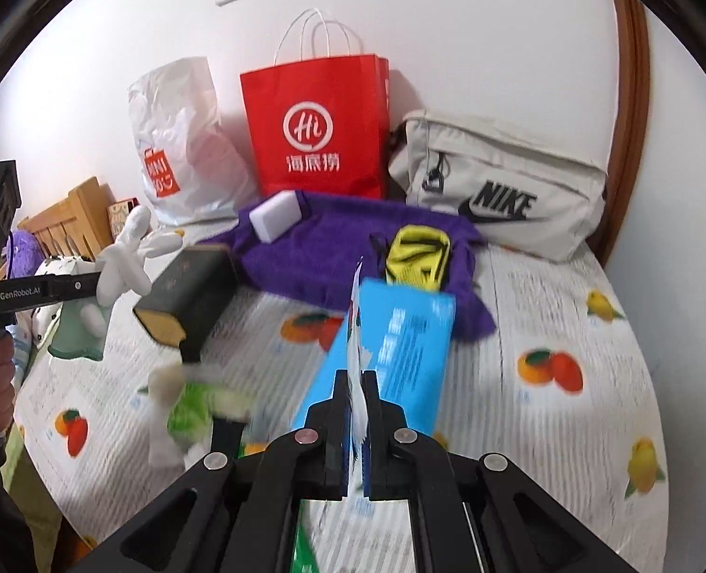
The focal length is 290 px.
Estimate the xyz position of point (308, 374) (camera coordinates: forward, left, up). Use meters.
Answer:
(0.260, 0.041, -0.082)

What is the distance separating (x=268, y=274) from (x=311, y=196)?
0.213 metres

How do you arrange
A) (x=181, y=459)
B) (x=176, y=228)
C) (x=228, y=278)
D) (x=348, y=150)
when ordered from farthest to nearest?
1. (x=176, y=228)
2. (x=348, y=150)
3. (x=228, y=278)
4. (x=181, y=459)

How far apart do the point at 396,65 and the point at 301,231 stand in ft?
1.191

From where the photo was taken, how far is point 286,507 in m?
0.048

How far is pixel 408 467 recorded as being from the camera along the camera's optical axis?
6.7cm

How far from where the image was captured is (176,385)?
0.766ft

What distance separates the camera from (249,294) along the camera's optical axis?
0.349m

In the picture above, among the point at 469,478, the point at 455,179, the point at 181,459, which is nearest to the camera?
the point at 469,478

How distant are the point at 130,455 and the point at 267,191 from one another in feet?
1.600

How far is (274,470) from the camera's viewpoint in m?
0.060

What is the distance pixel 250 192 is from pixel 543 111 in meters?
0.602

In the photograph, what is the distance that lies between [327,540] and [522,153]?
0.501m

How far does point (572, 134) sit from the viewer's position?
40.0 centimetres

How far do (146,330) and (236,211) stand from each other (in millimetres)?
302

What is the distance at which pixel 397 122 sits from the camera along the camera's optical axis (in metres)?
0.490

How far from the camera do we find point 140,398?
23.1 centimetres

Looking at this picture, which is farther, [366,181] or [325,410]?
[366,181]

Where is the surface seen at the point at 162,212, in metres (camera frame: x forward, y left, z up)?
(0.514, 0.410, 0.166)

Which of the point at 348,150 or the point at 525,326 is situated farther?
the point at 348,150

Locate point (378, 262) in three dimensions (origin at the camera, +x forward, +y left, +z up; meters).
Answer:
(0.373, -0.033, 0.031)

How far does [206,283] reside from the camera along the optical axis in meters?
0.289

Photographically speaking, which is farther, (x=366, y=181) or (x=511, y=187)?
(x=366, y=181)
